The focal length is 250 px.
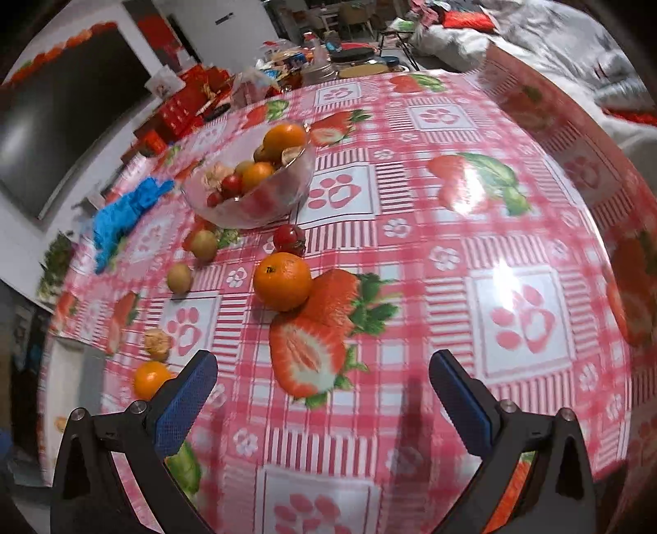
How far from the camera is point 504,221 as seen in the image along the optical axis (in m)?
0.15

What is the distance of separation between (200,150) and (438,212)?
41.5cm

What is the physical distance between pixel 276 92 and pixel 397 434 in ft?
2.23

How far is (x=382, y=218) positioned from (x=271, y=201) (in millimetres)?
85

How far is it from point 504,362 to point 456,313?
0.04 metres

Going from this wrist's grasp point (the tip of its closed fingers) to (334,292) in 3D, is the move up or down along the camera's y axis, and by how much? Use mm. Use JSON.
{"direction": "up", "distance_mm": 29}

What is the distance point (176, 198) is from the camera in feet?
1.03

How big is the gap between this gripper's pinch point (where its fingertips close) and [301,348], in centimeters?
2.9

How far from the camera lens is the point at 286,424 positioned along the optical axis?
133 millimetres

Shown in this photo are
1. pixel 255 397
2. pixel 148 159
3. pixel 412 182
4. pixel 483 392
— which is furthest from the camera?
pixel 148 159

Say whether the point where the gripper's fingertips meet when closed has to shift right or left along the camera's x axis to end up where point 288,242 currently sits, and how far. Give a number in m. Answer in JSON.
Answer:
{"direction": "left", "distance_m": 0.025}

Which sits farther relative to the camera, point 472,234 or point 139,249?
point 139,249

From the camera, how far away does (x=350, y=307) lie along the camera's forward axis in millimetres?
157

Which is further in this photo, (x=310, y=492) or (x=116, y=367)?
(x=116, y=367)

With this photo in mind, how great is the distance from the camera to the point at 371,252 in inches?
6.76

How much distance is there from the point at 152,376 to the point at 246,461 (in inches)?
3.61

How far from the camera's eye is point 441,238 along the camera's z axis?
0.524 ft

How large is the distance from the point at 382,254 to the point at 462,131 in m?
0.18

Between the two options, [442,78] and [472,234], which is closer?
[472,234]

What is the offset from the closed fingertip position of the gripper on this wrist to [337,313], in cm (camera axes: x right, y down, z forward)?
(0.9, -1.6, 2.9)

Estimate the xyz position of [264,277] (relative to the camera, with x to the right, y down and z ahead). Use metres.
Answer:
(-0.035, -0.002, 0.151)

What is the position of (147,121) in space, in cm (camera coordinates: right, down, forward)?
(-132.3, -120.8, 128.0)

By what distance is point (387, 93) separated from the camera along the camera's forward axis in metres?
0.29

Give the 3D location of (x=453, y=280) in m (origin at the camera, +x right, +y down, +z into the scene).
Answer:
(0.083, 0.000, 0.144)

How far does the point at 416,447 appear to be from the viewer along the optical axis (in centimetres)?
10.7

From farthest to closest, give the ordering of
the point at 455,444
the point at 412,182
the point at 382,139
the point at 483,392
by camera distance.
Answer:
1. the point at 382,139
2. the point at 412,182
3. the point at 455,444
4. the point at 483,392

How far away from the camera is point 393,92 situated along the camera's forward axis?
0.28 meters
